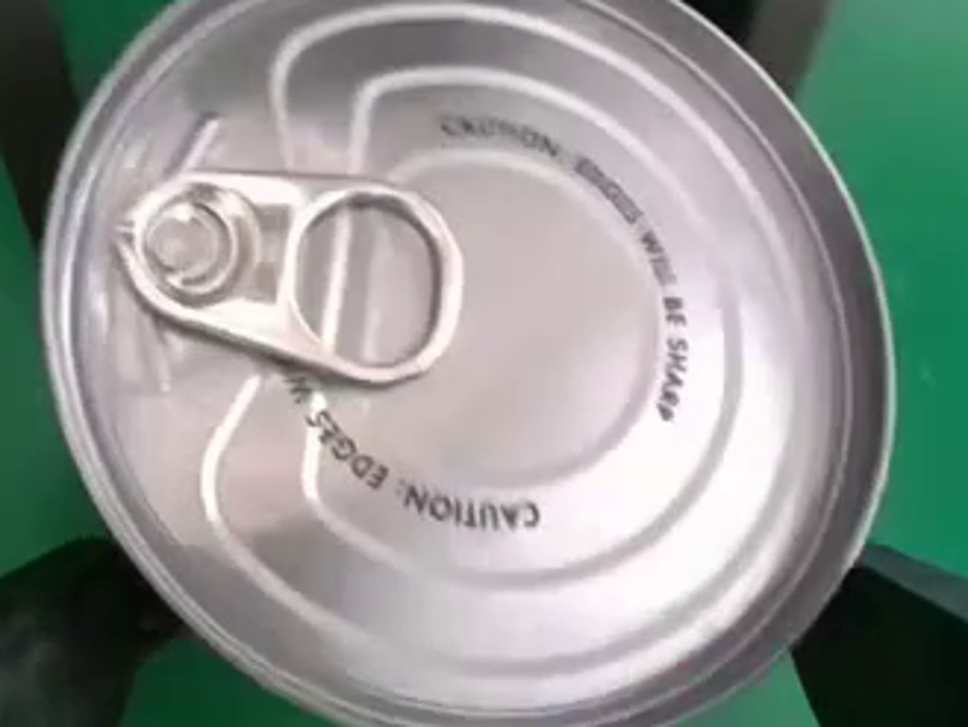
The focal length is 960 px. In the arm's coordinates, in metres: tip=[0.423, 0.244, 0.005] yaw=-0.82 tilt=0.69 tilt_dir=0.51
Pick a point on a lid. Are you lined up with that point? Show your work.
Lid: pixel (472, 328)
Spot straight below the gripper: (482, 578)
Error right in the picture ≈ -0.010 m
Error up in the picture ≈ 0.017 m
Picture right, in the arm's axes = (cos(yaw), sin(yaw)) = (cos(-0.82), sin(-0.82)) = (0.682, -0.731)
Picture up, in the arm's axes = (-sin(yaw), cos(yaw)) = (0.731, 0.682)
Move = error right × picture right + error up × picture up = -0.010 × (0.682, -0.731) + 0.017 × (0.731, 0.682) = (0.006, 0.019) m
Goal = tip + move = (0.423, 0.244) + (0.006, 0.019) = (0.429, 0.263) m
Length of the move = √(0.006² + 0.019²) = 0.01992 m
Lined up (within 0.02 m)? 0.01992 < 0.02, so yes
